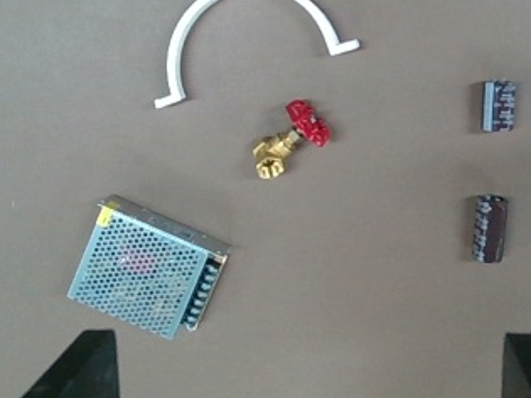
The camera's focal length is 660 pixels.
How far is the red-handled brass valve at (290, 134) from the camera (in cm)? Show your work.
True size ≈ 7.3 cm
Edge pixels: (255, 158), (317, 117)
Apparent size = √((317 − 255)² + (158 − 117)²) = 74 px
Depth = focal length × true size ÷ apparent size = 660 × 7.3 ÷ 74 = 65.1 cm
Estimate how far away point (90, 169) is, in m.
0.648
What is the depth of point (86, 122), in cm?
64.2
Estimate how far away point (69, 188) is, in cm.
65.0
